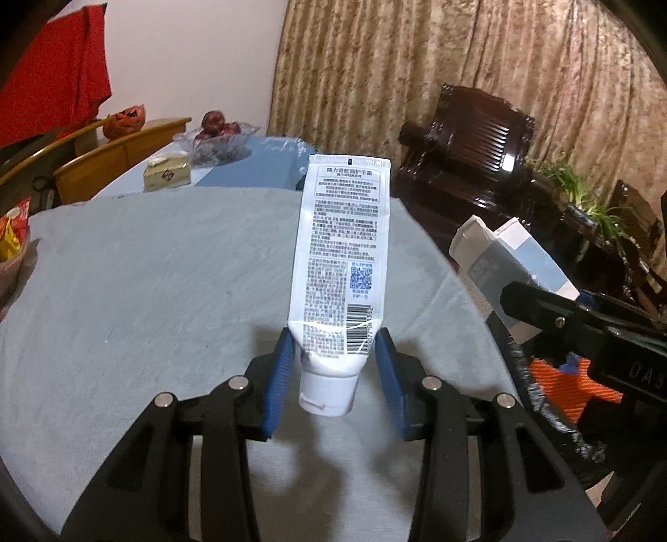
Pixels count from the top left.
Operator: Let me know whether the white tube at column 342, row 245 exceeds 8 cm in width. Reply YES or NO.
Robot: NO.
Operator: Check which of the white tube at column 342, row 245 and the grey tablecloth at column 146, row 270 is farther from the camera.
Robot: grey tablecloth
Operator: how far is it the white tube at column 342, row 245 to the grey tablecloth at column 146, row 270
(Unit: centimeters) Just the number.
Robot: 30.9
